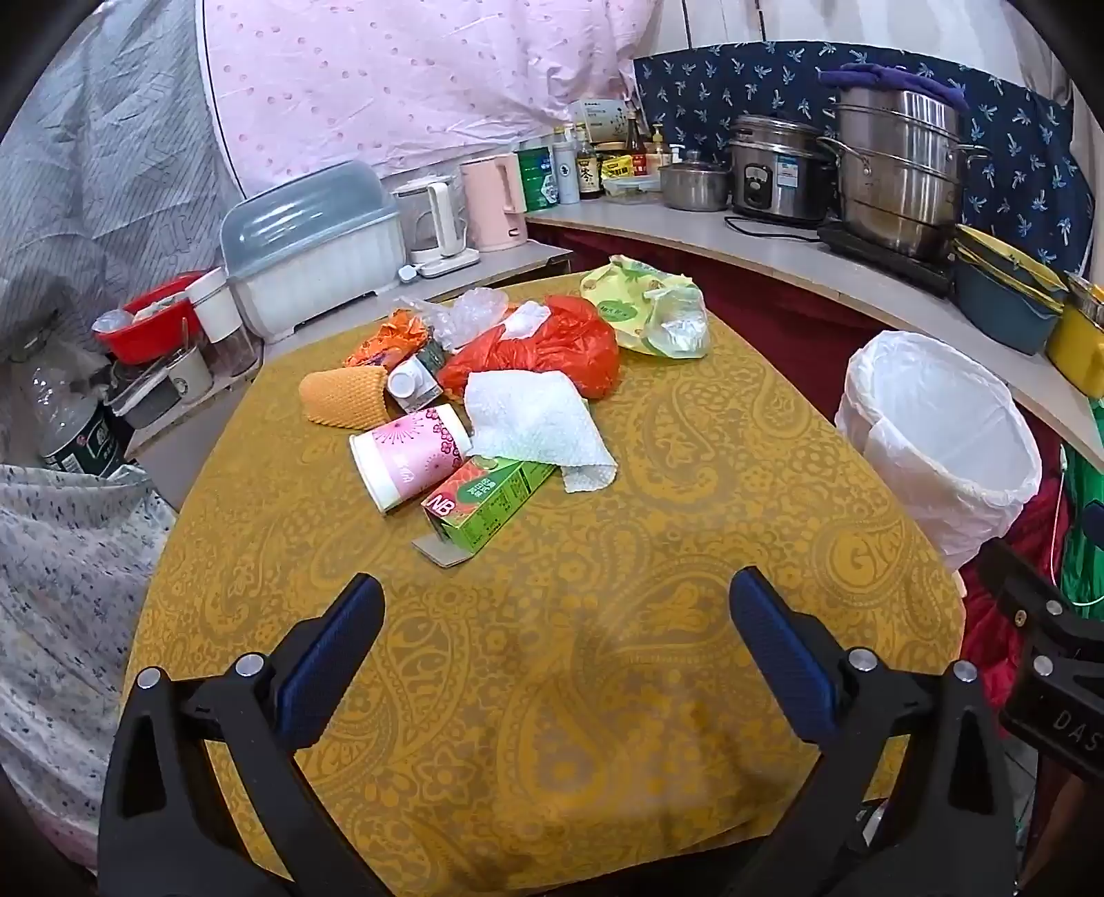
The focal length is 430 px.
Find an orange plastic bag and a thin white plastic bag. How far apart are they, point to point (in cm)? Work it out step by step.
Orange plastic bag: pixel (577, 343), depth ≈ 35.3 cm
Thin white plastic bag: pixel (914, 384), depth ≈ 38.6 cm
Difference across the image ≈ 43.3 cm
Depth difference = 38.6 − 35.3 = 3.3 cm
Total distance = √(difference across the image² + depth difference²) = √(43.3² + 3.3²) = 43.4 cm
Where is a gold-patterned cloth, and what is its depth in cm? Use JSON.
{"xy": [557, 708], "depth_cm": 19.2}
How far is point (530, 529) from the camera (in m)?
0.284
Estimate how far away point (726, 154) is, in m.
1.016
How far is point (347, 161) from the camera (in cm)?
70.0
